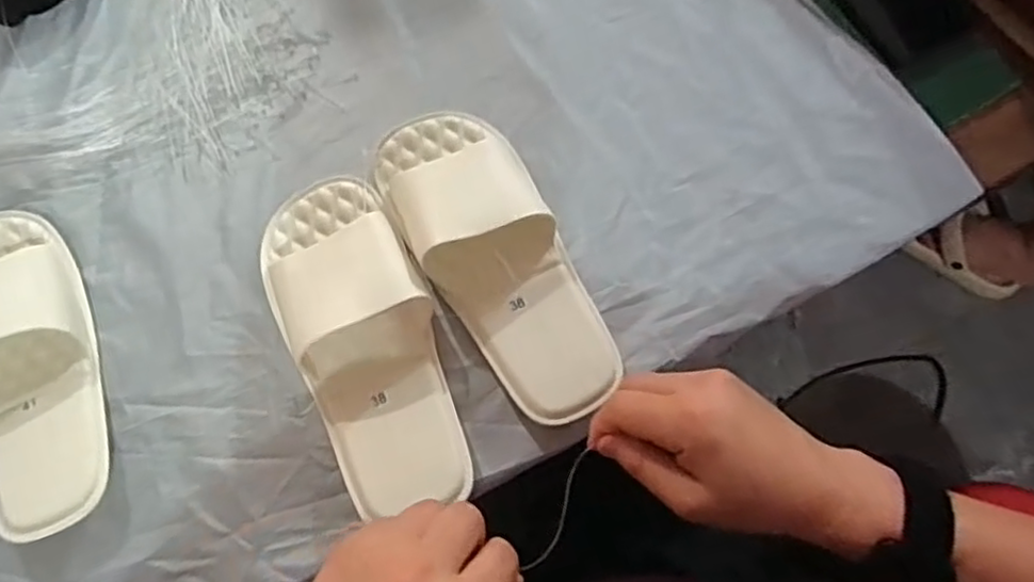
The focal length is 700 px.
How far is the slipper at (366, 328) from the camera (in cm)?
46.9
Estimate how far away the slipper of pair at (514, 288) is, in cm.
47.6
